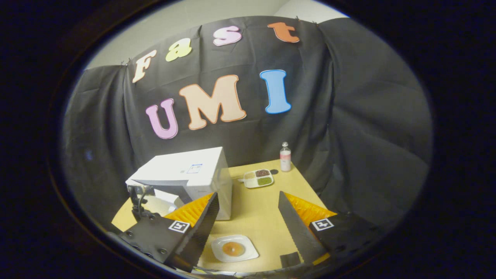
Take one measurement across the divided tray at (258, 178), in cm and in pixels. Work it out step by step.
True span ≈ 16.8 cm
Edge pixels: (242, 181), (272, 176)
Apparent span = √((272 − 242)² + (181 − 176)²) = 30 px
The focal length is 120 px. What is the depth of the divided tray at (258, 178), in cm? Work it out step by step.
Distance from the camera = focal length × true span ÷ apparent span = 120 × 16.8 ÷ 30 = 67.2 cm
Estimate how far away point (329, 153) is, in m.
0.758
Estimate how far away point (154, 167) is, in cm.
44.3
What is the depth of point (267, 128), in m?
0.727
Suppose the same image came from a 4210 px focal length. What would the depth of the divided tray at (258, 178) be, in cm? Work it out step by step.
Distance from the camera = focal length × true span ÷ apparent span = 4210 × 16.8 ÷ 30 = 2357.6 cm
